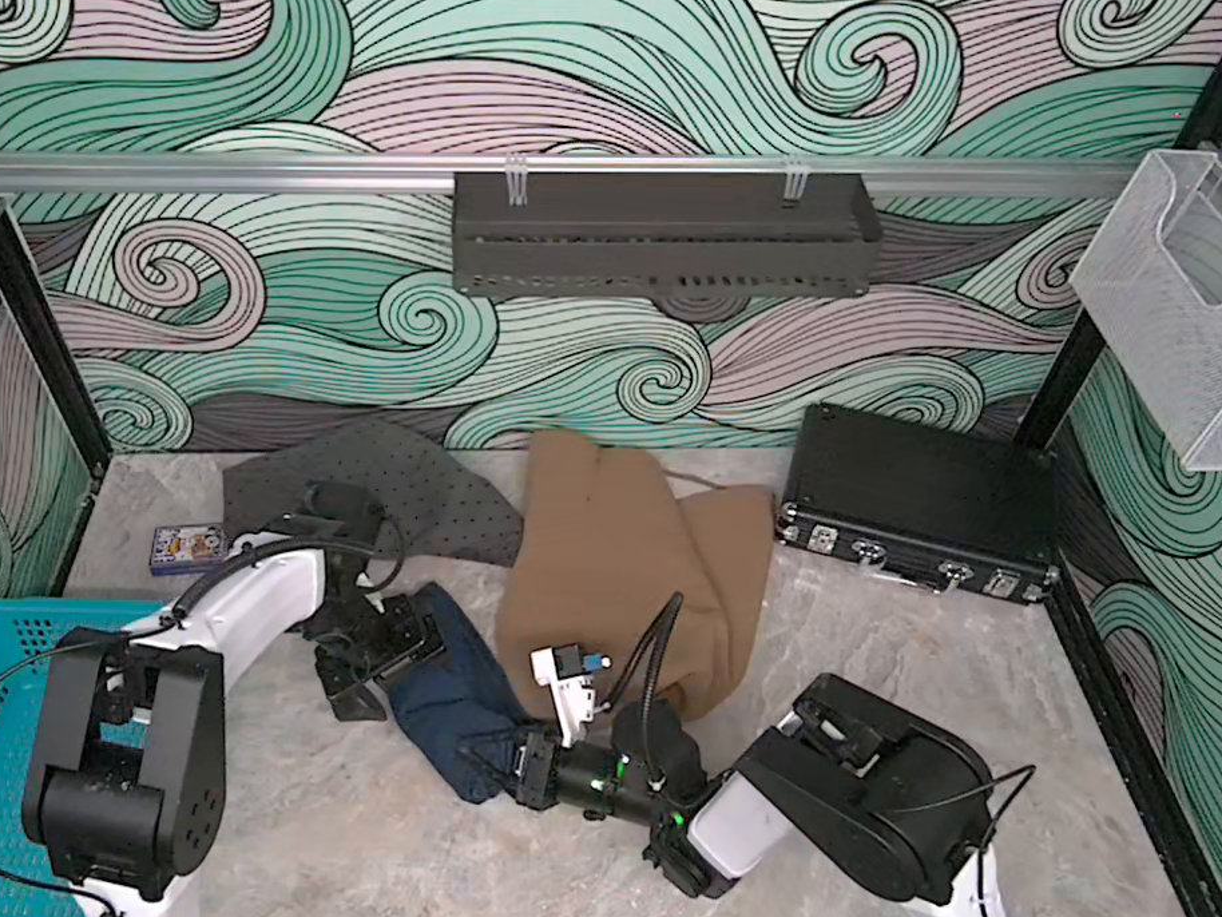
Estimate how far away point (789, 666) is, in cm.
104.5
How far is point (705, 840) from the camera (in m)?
0.757
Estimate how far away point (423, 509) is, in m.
1.125
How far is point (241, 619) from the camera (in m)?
0.599
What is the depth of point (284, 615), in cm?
66.5
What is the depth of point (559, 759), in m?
0.856
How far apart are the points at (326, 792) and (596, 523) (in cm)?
43.0
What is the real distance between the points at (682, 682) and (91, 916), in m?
0.584
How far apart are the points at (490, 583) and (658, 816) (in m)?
0.392
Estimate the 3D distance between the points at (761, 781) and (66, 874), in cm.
41.1
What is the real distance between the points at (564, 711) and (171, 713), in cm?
41.8
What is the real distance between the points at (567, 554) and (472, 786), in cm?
31.1
